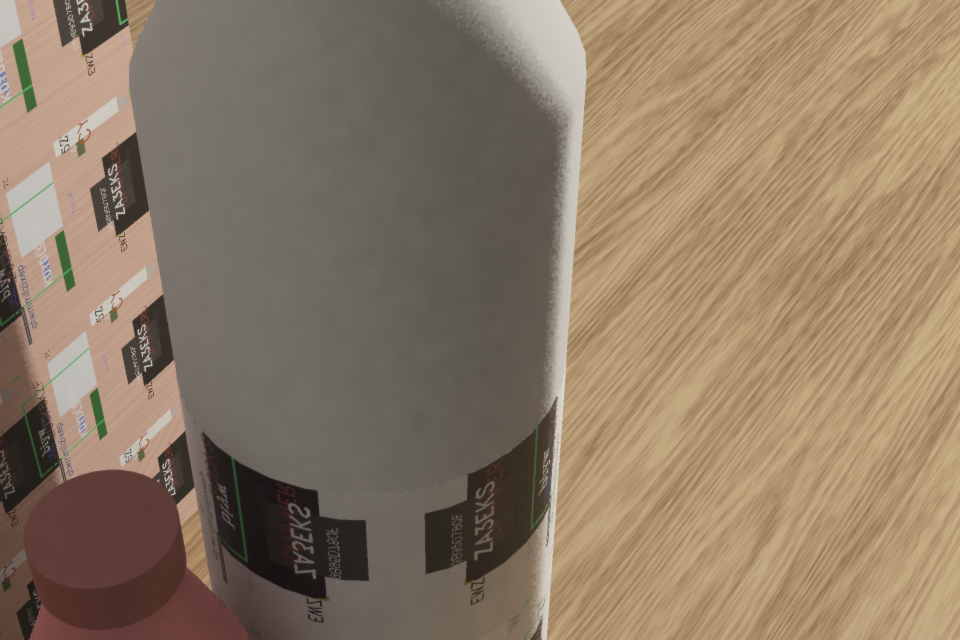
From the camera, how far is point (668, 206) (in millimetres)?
644

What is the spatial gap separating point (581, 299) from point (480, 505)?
27.0 centimetres

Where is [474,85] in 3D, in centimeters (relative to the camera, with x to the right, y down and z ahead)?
(-0.1, -4.1, 27.5)

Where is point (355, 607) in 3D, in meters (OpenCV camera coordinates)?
(-0.028, 0.064, 0.352)

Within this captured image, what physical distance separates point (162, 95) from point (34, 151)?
114 millimetres

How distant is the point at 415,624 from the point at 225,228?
0.382 ft

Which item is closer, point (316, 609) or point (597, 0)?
point (316, 609)

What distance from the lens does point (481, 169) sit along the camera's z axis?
0.278m

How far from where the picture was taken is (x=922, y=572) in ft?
1.667

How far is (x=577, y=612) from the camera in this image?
1.623 ft

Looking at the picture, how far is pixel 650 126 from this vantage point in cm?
68.4

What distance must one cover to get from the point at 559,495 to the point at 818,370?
114 mm

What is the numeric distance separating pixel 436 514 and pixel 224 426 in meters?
0.048

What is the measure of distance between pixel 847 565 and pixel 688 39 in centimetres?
30.9

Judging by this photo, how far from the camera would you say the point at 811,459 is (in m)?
0.543

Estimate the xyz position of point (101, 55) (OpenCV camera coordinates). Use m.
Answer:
(-0.095, -0.066, 0.394)

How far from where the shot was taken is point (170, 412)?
0.485 m

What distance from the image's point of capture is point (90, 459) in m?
0.456

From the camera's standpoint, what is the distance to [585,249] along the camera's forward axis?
0.623 metres

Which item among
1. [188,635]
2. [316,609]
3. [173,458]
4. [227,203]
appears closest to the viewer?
[227,203]

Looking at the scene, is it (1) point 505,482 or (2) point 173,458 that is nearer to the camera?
(1) point 505,482

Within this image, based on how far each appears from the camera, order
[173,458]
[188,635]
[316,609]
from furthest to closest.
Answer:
[173,458]
[316,609]
[188,635]

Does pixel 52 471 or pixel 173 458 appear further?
pixel 173 458
